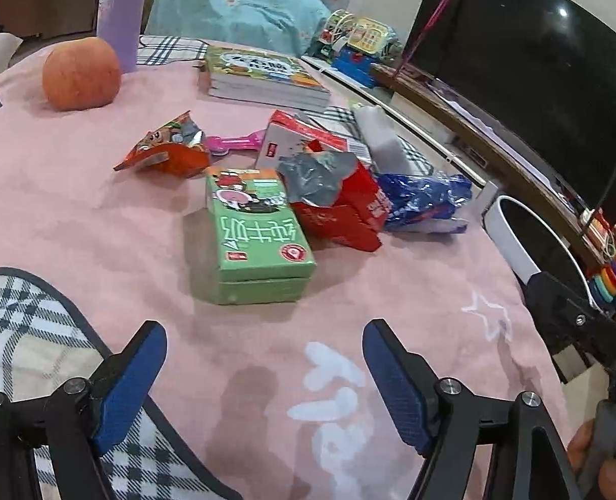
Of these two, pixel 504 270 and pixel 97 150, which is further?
pixel 504 270

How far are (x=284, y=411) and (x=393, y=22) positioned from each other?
1.878 metres

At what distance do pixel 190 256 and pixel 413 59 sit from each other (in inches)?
58.10

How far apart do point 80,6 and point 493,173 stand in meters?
3.802

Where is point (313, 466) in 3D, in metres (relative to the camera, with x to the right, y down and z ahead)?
(0.006, 0.096, 0.115)

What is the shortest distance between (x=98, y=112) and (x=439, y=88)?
147.9 cm

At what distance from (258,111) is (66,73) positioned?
0.223 meters

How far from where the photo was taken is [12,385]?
0.080 metres

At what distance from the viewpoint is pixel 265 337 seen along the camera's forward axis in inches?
6.03

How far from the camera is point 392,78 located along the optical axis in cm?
116.5

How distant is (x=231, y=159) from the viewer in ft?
0.816

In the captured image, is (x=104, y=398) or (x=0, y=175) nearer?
(x=104, y=398)

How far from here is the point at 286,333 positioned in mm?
158

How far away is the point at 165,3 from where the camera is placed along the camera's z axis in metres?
1.373

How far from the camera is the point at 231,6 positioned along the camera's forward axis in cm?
123.5

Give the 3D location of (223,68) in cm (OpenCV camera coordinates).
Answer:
(-9.8, -22.7, 33.1)

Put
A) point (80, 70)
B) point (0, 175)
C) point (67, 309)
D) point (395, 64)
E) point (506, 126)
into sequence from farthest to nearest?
point (395, 64), point (506, 126), point (80, 70), point (0, 175), point (67, 309)

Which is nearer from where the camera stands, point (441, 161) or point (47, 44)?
point (441, 161)

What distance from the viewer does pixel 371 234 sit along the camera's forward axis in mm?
214

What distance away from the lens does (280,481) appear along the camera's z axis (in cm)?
10.6

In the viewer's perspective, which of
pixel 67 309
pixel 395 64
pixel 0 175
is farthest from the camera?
pixel 395 64

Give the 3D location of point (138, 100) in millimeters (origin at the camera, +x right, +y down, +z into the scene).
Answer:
(-182, -167, 278)

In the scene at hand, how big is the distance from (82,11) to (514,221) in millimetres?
3819
